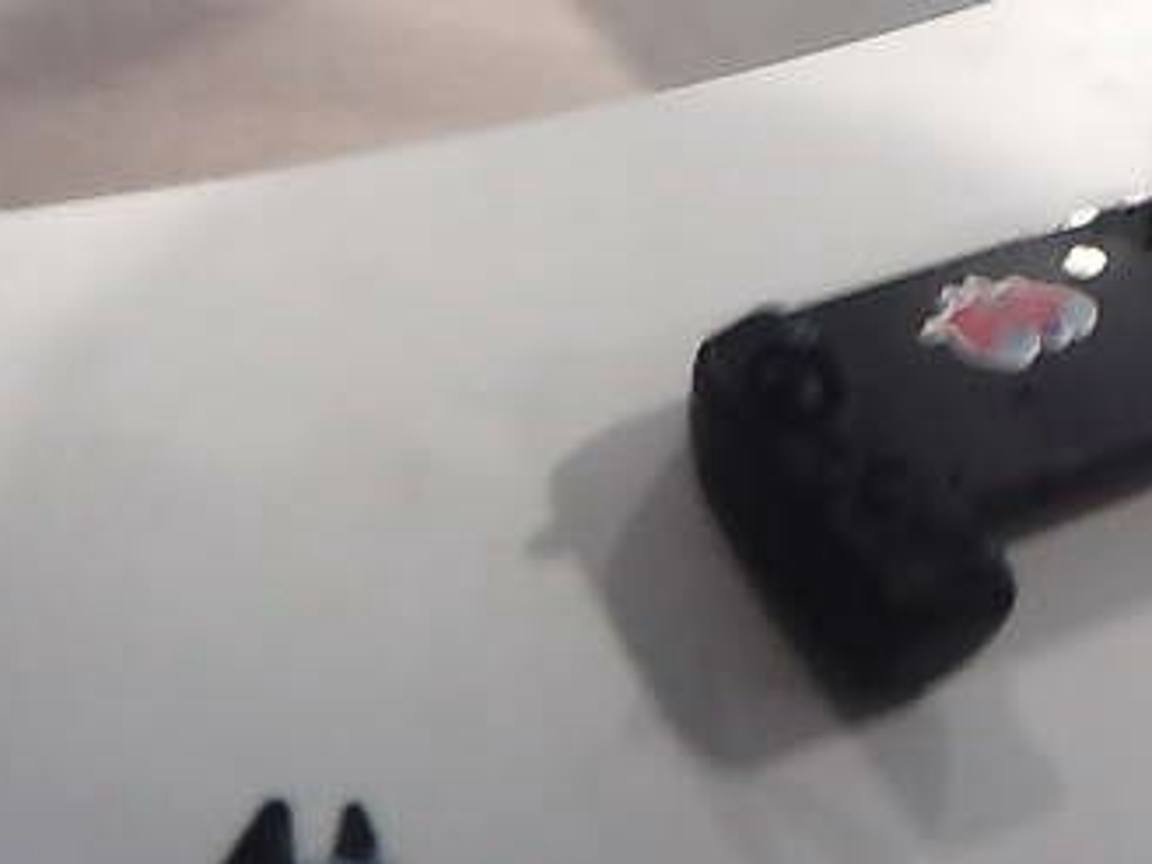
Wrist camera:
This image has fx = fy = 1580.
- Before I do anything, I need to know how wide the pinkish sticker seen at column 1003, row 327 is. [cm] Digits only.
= 4.1
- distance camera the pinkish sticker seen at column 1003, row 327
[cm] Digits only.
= 46.2
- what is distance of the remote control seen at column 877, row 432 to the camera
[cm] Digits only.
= 42.4
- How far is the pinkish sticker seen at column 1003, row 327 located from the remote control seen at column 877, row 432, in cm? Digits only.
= 6.5
